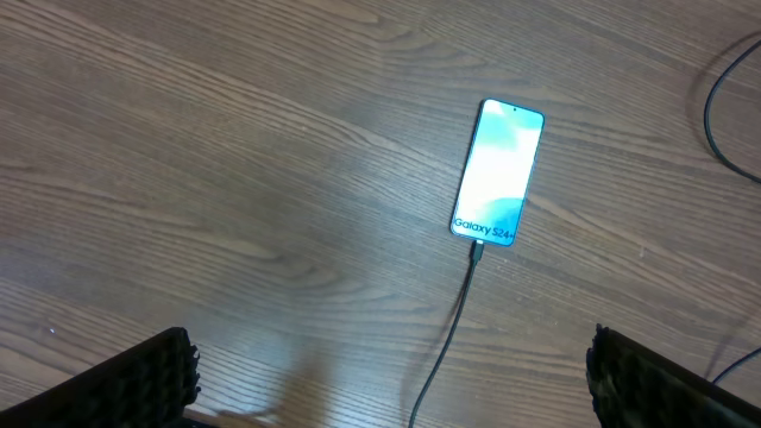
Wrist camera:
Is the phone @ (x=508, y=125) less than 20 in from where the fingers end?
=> yes
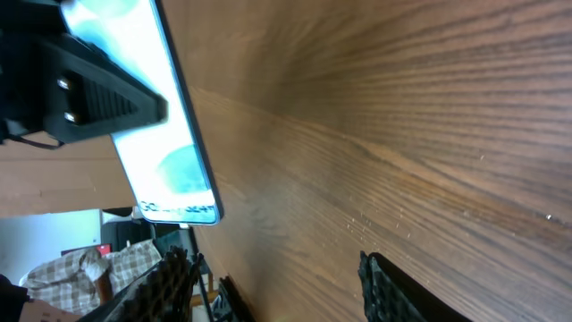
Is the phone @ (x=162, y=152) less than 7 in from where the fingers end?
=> yes
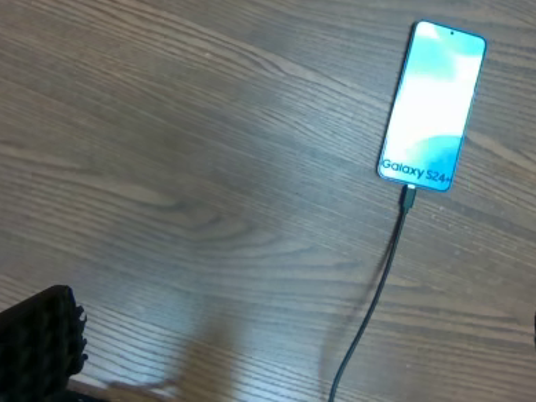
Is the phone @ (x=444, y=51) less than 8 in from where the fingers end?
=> no
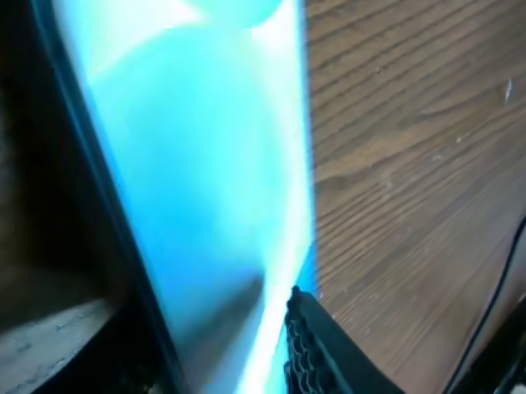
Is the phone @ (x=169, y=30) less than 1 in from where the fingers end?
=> no
